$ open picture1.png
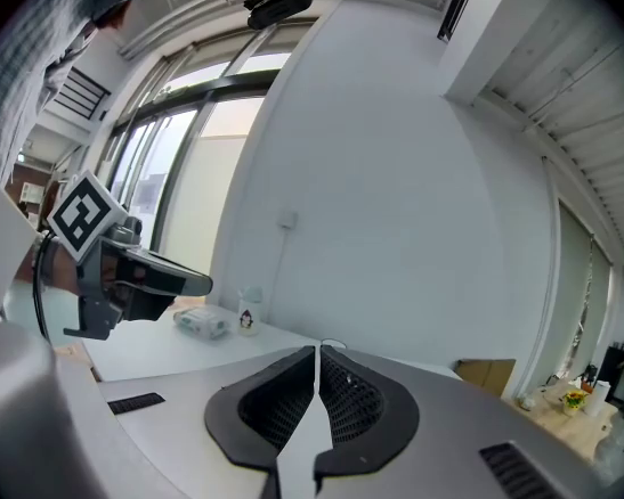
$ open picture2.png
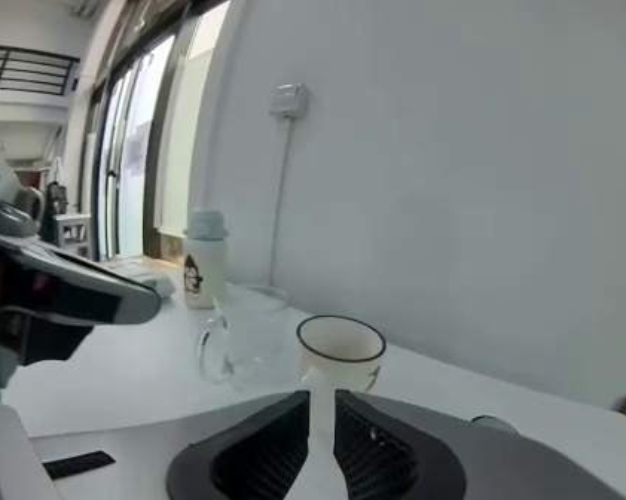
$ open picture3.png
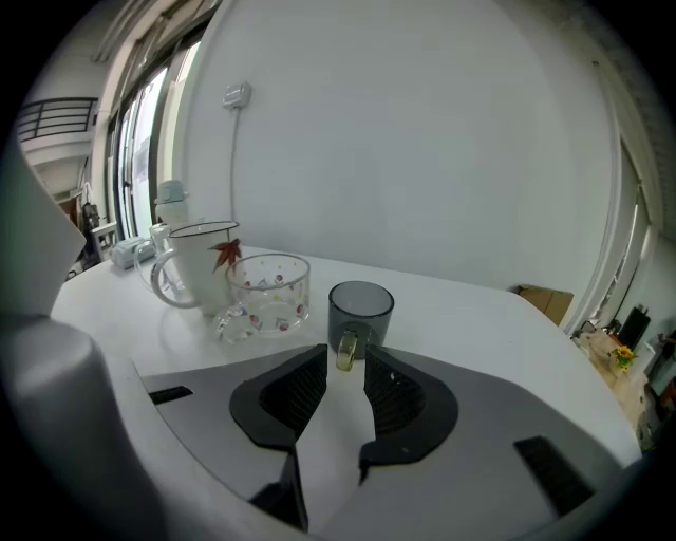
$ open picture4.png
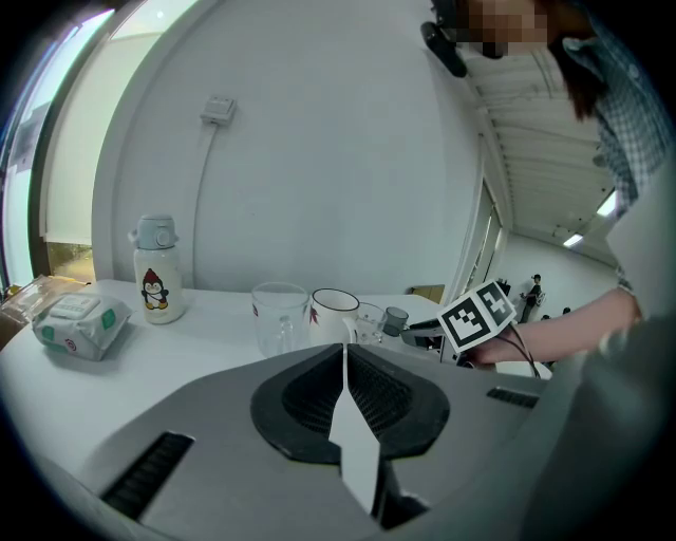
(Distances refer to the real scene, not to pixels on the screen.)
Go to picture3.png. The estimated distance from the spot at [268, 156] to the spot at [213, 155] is 24.8 cm.
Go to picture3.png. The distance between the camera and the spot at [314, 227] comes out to 45.3 cm.
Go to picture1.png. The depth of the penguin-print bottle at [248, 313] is 55.7 cm.
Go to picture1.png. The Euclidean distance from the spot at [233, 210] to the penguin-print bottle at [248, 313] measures 56.7 cm.
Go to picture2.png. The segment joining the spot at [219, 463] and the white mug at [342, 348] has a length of 16.4 cm.
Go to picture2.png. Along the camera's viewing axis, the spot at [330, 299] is 53.3 cm out.
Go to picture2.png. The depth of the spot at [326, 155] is 52.5 cm.
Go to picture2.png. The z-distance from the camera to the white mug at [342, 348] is 19.6 cm.
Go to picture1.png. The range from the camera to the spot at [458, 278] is 71.0 cm.
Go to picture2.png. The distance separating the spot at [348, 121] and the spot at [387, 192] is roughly 19.4 cm.
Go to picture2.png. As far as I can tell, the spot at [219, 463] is 4.5 cm from the camera.
